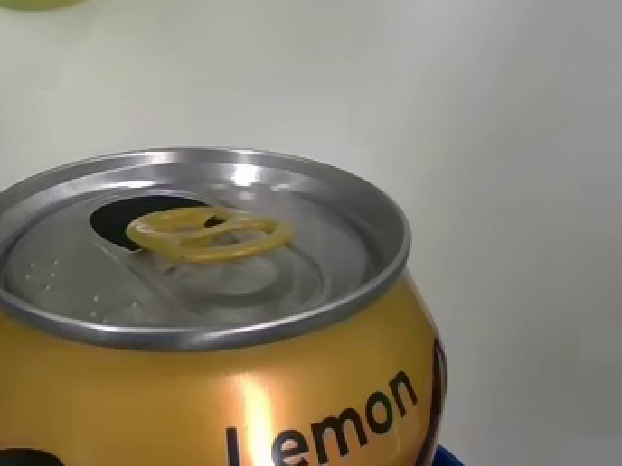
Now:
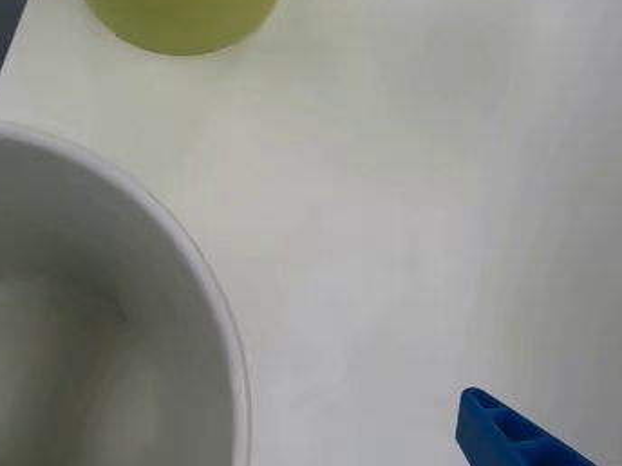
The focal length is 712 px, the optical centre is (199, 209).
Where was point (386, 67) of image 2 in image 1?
[254, 29]
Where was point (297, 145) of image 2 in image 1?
[153, 114]
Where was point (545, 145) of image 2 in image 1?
[419, 115]
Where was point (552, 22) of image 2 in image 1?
out of view
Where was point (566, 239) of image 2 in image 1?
[433, 216]
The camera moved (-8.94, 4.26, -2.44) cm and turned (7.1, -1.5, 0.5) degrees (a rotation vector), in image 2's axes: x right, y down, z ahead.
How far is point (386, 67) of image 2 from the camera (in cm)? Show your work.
Match in image 1: (254, 29)
Lens distortion: small
Without the rotation = (254, 29) rotated by (-7.1, 1.5, -0.5) degrees = (270, 120)
Parallax in x = 270 − 386 = -116 px
Pixels from centre = 270 − 199 = 71 px
Depth = (focal length × move right − pixels from centre × move ahead) ÷ parallax = (712 × (-8.94) − 71 × (-2.44)) ÷ (-116) = (-6365.28 − (-173.24)) ÷ (-116) = -6192.04 ÷ (-116) = 53.4 cm
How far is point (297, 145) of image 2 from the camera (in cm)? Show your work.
Match in image 1: (153, 114)
Lens distortion: small
Without the rotation = (153, 114) rotated by (-7.1, 1.5, -0.5) degrees = (172, 203)
Parallax in x = 172 − 297 = -125 px
Pixels from centre = 172 − 199 = -27 px
Depth = (focal length × move right − pixels from centre × move ahead) ÷ parallax = (712 × (-8.94) − (-27) × (-2.44)) ÷ (-125) = (-6365.28 − 65.88) ÷ (-125) = -6431.16 ÷ (-125) = 51.4 cm
